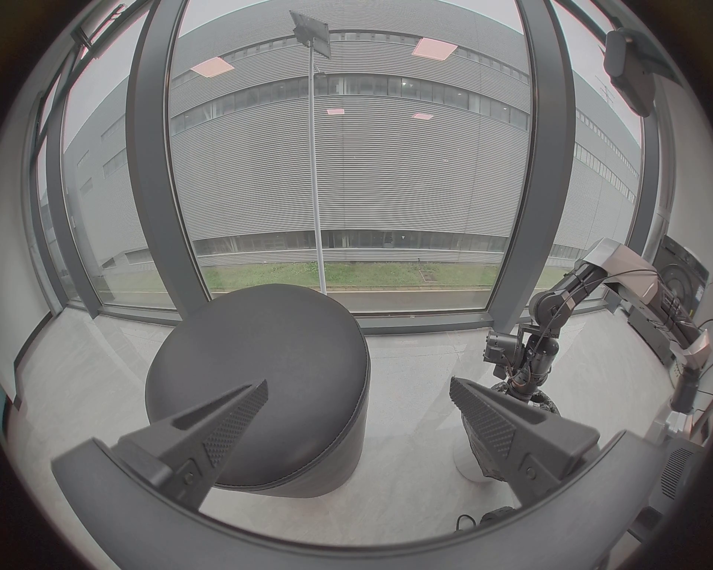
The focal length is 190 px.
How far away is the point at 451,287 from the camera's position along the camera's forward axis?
0.81 meters

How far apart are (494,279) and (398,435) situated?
766 mm

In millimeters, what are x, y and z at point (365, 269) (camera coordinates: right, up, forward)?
(36, 61, 761)

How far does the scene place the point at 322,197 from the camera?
0.61 meters

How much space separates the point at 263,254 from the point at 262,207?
186 mm

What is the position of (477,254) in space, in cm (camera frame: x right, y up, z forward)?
(50.5, 12.9, 72.0)

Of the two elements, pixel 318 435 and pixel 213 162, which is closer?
pixel 318 435

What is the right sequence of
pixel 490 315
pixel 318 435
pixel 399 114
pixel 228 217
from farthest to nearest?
pixel 490 315 → pixel 228 217 → pixel 399 114 → pixel 318 435

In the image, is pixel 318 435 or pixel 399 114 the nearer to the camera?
pixel 318 435

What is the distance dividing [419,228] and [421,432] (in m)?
0.69

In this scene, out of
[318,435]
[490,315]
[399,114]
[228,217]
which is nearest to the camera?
[318,435]

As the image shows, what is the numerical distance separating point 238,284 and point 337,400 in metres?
0.81

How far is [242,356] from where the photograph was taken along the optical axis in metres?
0.22

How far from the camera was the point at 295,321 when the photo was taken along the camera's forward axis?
27.7 centimetres

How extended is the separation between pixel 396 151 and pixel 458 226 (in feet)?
1.17

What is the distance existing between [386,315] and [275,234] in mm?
581

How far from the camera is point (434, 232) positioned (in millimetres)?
677

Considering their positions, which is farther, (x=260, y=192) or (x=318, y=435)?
(x=260, y=192)

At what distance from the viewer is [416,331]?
2.720ft

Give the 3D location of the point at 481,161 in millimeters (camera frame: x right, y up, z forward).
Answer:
(438, 434, 527)

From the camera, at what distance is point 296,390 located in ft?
0.62

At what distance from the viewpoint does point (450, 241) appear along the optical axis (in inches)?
27.36

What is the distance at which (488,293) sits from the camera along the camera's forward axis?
82.6cm
